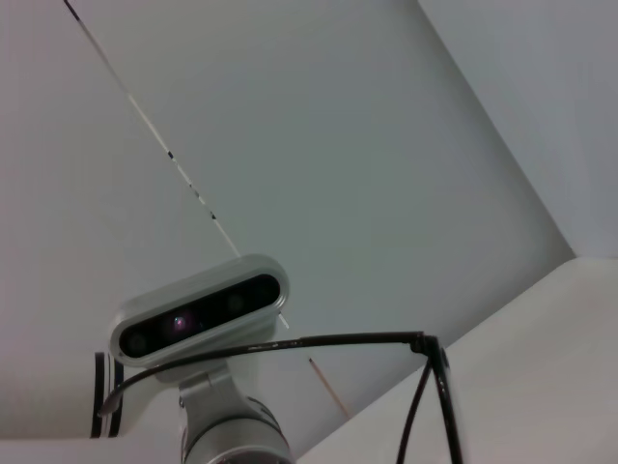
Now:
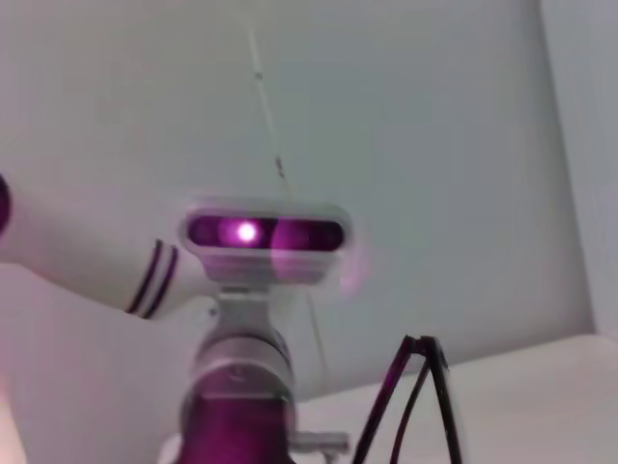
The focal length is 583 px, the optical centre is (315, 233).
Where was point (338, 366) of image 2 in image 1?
[348, 391]
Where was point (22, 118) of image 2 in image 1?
out of view
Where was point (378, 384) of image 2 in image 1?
[392, 392]
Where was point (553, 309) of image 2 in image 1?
[528, 252]
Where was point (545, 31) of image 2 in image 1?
out of view
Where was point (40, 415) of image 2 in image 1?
out of view
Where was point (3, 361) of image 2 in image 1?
out of view
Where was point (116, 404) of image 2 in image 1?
out of view
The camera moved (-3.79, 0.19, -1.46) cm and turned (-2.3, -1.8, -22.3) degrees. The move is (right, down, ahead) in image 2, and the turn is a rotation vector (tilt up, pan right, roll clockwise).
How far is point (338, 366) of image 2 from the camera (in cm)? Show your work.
Same point in image 1: (348, 391)
Lens distortion: small
Without the rotation = (348, 391) rotated by (2.3, 1.8, 22.3) degrees = (308, 371)
Parallax in x = 308 − 338 = -30 px
Pixels from centre = 308 − 315 = -7 px
Depth = (focal length × move right − pixels from centre × move ahead) ÷ parallax = (583 × (-3.79) − (-7) × (-1.46)) ÷ (-30) = (-2209.57 − 10.22) ÷ (-30) = -2219.79 ÷ (-30) = 74.0 cm
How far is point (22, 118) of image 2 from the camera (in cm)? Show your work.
Same point in image 1: out of view, so can't triangulate
Depth ≈ 64.6 cm
